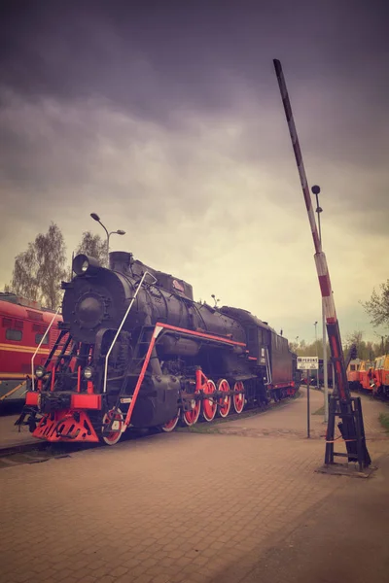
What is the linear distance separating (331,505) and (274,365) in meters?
15.5

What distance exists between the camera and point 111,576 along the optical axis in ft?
11.2

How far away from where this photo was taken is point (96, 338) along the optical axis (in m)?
9.30

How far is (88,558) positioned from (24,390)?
1262cm

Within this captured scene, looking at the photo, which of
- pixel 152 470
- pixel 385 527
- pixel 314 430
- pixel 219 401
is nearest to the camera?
pixel 385 527

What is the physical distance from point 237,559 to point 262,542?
43 cm

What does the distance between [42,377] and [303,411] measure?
1252cm

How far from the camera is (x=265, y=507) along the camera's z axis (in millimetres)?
5062

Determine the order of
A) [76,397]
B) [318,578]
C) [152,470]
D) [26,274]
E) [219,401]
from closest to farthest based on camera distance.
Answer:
[318,578] → [152,470] → [76,397] → [219,401] → [26,274]

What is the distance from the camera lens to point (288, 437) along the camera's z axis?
10.5 meters

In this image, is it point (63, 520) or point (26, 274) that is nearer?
point (63, 520)

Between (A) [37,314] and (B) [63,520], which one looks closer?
(B) [63,520]

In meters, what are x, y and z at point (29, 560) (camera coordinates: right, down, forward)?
(-1.44, 2.34, 3.69)

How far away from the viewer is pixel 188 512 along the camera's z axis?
194 inches

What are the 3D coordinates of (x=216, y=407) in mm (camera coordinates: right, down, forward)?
(741, 3937, 14344)

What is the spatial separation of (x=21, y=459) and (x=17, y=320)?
8419 millimetres

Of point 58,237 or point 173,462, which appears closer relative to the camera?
point 173,462

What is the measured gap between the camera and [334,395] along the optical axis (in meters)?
7.21

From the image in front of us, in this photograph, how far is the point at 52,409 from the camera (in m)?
8.42

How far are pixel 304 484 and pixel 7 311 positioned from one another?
12351 millimetres

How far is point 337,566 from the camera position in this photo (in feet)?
11.6

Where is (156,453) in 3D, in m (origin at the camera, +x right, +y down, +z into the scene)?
(-0.76, 3.21, 8.40)

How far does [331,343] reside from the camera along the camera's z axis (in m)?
7.17
